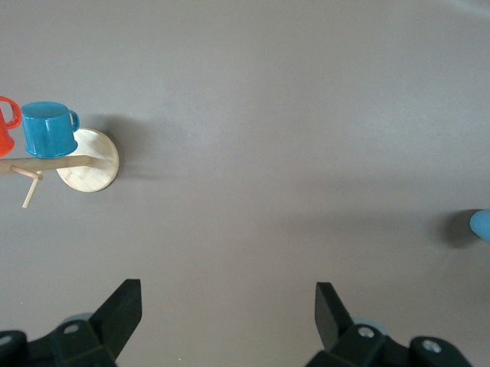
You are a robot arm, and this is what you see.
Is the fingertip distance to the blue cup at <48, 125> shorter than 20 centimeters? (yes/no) no
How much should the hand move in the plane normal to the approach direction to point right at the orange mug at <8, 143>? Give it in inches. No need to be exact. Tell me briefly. Shift 11 inches left and 4 inches up.
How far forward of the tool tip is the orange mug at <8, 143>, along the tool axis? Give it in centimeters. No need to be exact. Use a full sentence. For the fingertips to be even with the orange mug at <8, 143>, the arm must advance 21 centimeters.
